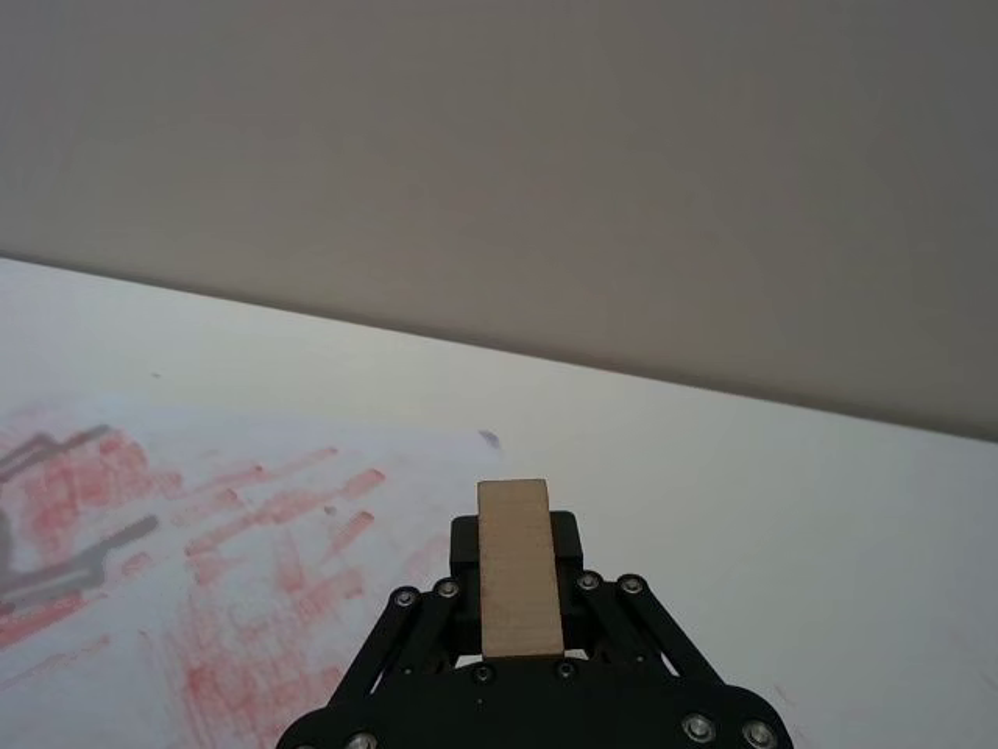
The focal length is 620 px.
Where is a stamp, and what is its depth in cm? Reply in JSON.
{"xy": [518, 582], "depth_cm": 14.5}
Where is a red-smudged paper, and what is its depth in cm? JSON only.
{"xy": [205, 532], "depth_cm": 28.9}
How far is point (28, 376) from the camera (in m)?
0.384
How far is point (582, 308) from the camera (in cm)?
36.0
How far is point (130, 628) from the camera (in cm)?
25.2
